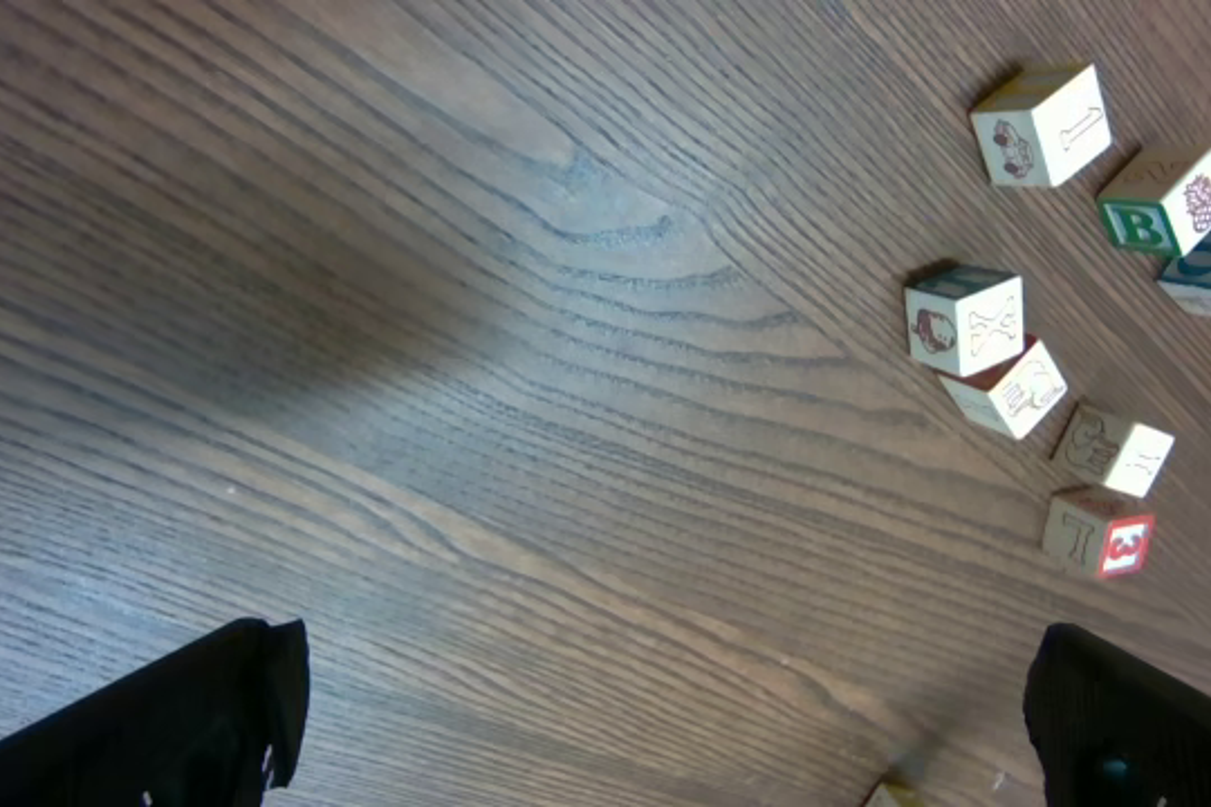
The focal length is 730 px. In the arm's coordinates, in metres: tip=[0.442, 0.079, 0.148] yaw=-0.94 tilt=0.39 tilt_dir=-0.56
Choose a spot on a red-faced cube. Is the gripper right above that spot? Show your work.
Red-faced cube: pixel (1097, 525)
Where the gripper would land: (466, 370)
Offset right in the picture ≈ 0.273 m
Offset up in the picture ≈ -0.091 m
Picture right, in the arm's axes = (cos(yaw), sin(yaw)) = (cos(-0.94), sin(-0.94)) = (0.590, -0.808)
Picture up, in the arm's axes = (-sin(yaw), cos(yaw)) = (0.808, 0.590)
Move = offset right · picture right + offset up · picture up = 0.273 · (0.590, -0.808) + (-0.091) · (0.808, 0.590) = (0.088, -0.274) m
Goal = tip + move = (0.442, 0.079) + (0.088, -0.274) = (0.530, -0.195) m
Distance to move = √(0.088² + (-0.274)²) = 0.288 m
Lined up (within 0.02 m)? 0.288 ≥ 0.02, so no
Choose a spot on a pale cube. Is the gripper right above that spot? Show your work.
Pale cube: pixel (1167, 198)
Where the gripper would land: (466, 370)
Offset right in the picture ≈ 0.261 m
Offset up in the picture ≈ 0.054 m
Picture right, in the arm's axes = (cos(yaw), sin(yaw)) = (cos(-0.94), sin(-0.94)) = (0.590, -0.808)
Picture up, in the arm's axes = (-sin(yaw), cos(yaw)) = (0.808, 0.590)
Move = offset right · picture right + offset up · picture up = 0.261 · (0.590, -0.808) + 0.054 · (0.808, 0.590) = (0.198, -0.179) m
Goal = tip + move = (0.442, 0.079) + (0.198, -0.179) = (0.640, -0.100) m
Distance to move = √(0.198² + (-0.179)²) = 0.267 m
Lined up (within 0.02 m)? 0.267 ≥ 0.02, so no
